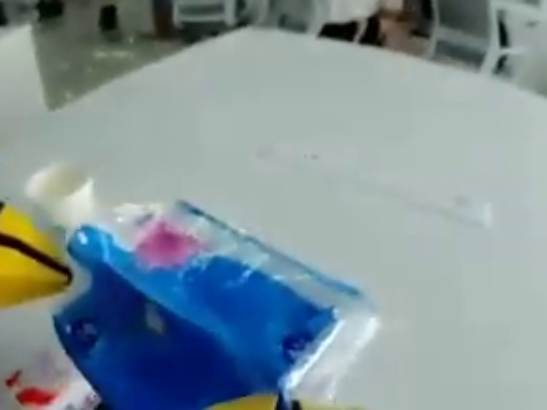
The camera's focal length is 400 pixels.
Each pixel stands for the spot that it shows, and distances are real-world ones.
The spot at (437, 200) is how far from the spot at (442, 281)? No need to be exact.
around 0.13 m
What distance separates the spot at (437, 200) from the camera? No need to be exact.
around 0.45 m
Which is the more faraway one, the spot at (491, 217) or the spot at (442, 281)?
the spot at (491, 217)
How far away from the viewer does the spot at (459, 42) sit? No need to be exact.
around 1.99 m
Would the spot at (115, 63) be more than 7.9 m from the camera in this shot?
no
